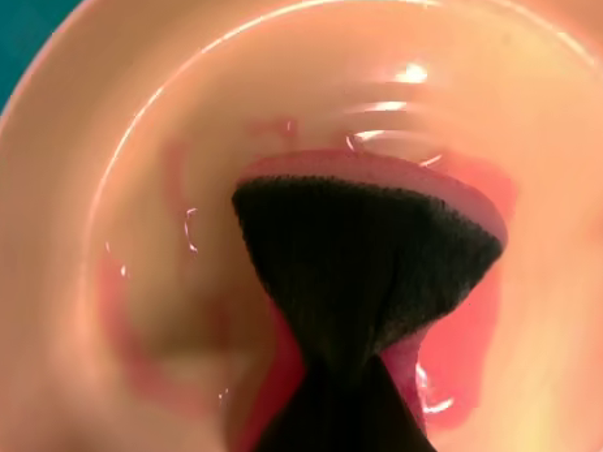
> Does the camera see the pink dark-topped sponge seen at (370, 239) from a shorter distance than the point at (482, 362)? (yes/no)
Yes
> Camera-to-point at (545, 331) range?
The depth is 11.4 centimetres.
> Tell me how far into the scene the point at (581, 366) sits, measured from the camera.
Looks like 11.6 centimetres.
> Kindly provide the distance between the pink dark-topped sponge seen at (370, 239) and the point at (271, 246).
They're about 2.1 centimetres apart.
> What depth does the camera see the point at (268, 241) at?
About 9.0 centimetres from the camera.
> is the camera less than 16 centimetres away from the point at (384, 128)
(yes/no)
Yes
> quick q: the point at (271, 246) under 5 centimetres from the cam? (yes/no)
No
